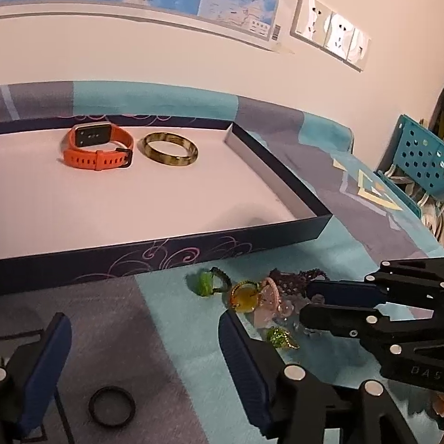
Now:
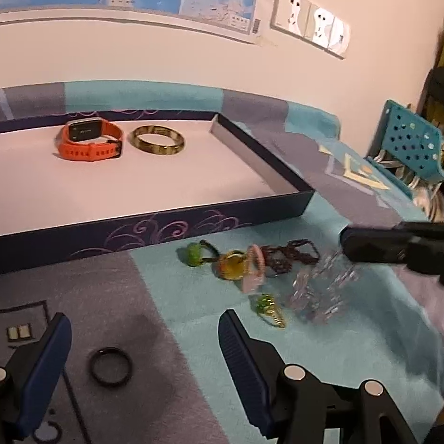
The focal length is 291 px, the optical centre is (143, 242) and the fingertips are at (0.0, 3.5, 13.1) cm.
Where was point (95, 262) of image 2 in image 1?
[98, 288]
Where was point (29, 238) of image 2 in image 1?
[27, 262]
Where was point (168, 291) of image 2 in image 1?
[175, 324]
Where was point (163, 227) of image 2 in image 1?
[173, 254]
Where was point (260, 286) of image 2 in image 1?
[272, 320]
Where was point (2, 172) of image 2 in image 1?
[2, 179]
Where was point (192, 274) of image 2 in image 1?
[201, 304]
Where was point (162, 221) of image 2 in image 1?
[172, 248]
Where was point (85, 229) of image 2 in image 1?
[90, 255]
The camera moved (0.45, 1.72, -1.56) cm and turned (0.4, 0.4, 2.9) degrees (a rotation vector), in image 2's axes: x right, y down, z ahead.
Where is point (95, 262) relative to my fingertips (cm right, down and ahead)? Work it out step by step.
In image 1: (98, 288)
Lens distortion: small
With the camera's turn undone = (98, 288) rotated by (-0.4, -0.4, -2.9) degrees = (98, 292)
Parallax in y = 292 - 262 = 30 px
Pixels from centre = 292 - 242 = 50 px
Depth = (focal length × move down - pixels from centre × move ahead) / parallax = (291 × 1.72 - 50 × (-1.56)) / 30 = (500.52 - (-78)) / 30 = 578.52 / 30 = 19.3 cm
Right of the camera = (x - centre x) × depth / focal length = (95 - 143) × 19.3 / 291 = -3.2 cm
Down from the camera = (y - centre y) × depth / focal length = (262 - 242) × 19.3 / 291 = 1.3 cm
From the fingertips = (right, down, depth) - fingertips = (-3.2, 1.3, 19.3) - (0.0, 3.5, 13.1) = (-3.2, -2.2, 6.2) cm
Between the fingers? no
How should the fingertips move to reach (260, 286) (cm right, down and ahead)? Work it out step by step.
In image 1: (272, 320)
Lens distortion: too large to triangulate
Depth ≈ 19.3 cm
Right of the camera ≈ 8.3 cm
Down from the camera ≈ 3.2 cm
From the fingertips = (right, down, depth) - fingertips = (8.3, 3.2, 19.3) - (0.0, 3.5, 13.1) = (8.3, -0.3, 6.2) cm
Between the fingers? no
